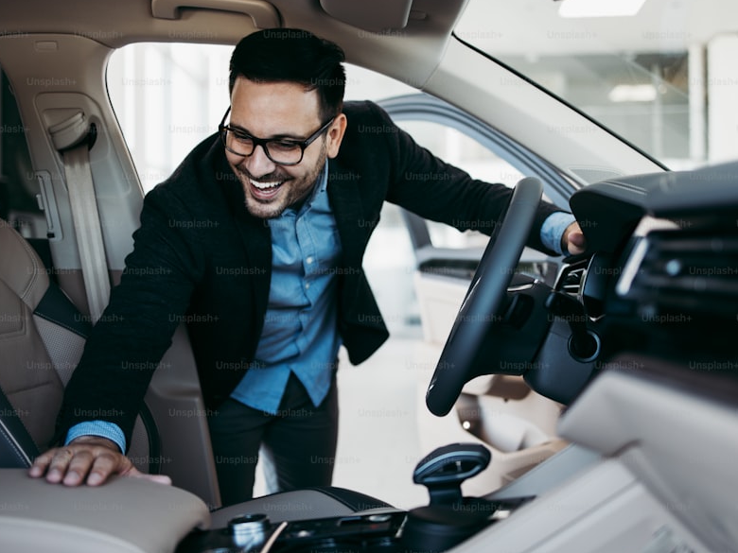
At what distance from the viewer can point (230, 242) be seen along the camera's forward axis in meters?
1.49

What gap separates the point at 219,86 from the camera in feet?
5.54

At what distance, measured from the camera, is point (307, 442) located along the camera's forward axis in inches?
73.5

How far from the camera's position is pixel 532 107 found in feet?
5.00

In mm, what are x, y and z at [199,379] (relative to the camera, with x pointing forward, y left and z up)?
(1689, 376, -228)

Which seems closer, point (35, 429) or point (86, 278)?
point (35, 429)

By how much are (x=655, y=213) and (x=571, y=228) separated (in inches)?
24.9

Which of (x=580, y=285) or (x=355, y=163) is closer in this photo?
(x=580, y=285)

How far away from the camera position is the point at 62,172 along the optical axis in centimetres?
176

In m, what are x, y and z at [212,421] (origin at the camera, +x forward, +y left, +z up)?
(1.77, 0.36, -0.34)

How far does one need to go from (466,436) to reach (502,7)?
3.92 ft

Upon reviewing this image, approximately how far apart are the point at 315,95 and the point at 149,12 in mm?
454

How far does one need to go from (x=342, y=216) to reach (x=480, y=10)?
51cm

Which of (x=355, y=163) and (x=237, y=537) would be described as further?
(x=355, y=163)

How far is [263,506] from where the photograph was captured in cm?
132

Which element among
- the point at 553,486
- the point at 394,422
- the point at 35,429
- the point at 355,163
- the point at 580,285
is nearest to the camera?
the point at 553,486

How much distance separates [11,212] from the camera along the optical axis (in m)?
2.84

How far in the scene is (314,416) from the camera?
1.85 meters

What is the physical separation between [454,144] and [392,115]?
12.1 inches

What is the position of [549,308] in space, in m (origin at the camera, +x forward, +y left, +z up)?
(1.11, -0.26, -0.05)

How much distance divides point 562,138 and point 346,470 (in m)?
1.99

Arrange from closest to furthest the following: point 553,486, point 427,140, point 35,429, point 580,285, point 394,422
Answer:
point 553,486
point 580,285
point 35,429
point 427,140
point 394,422

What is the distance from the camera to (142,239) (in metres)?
1.44
